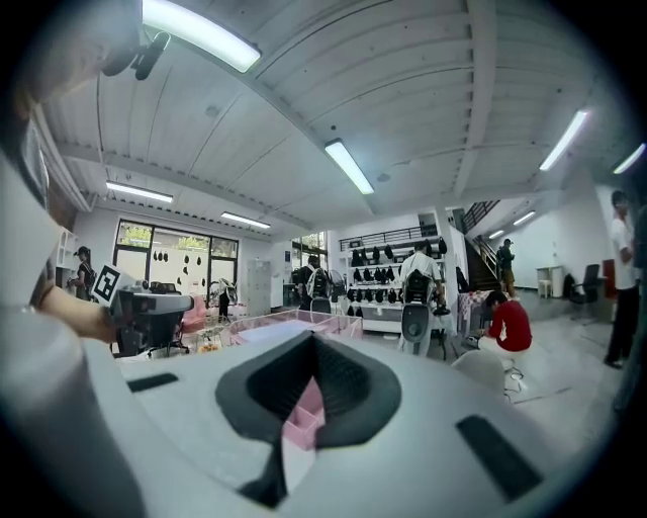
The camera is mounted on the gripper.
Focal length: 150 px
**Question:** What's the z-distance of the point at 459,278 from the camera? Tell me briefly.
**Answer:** Roughly 2.94 m.

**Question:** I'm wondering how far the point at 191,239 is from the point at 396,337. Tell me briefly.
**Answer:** ~5.52 m

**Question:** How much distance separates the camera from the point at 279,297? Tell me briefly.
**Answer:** The depth is 5.38 m.

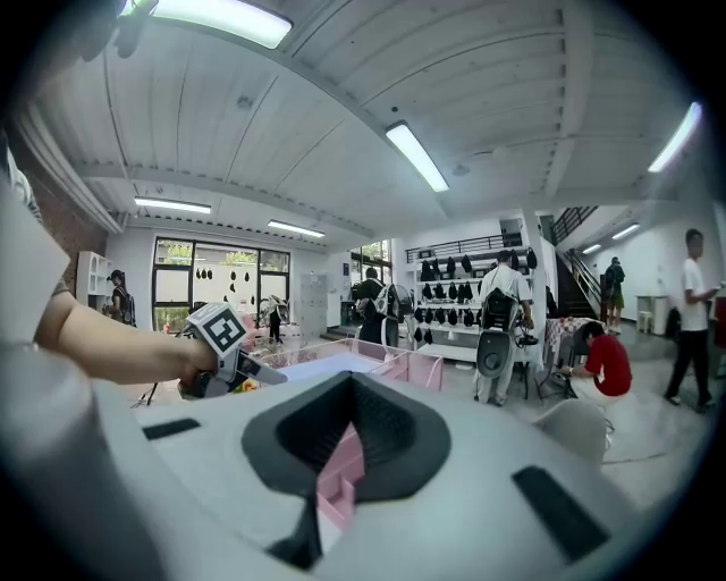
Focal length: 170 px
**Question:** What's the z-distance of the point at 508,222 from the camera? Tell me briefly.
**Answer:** Roughly 6.03 m.

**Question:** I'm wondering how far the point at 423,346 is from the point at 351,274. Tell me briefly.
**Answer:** ~3.76 m

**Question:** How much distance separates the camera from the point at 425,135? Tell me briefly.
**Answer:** The depth is 1.36 m.

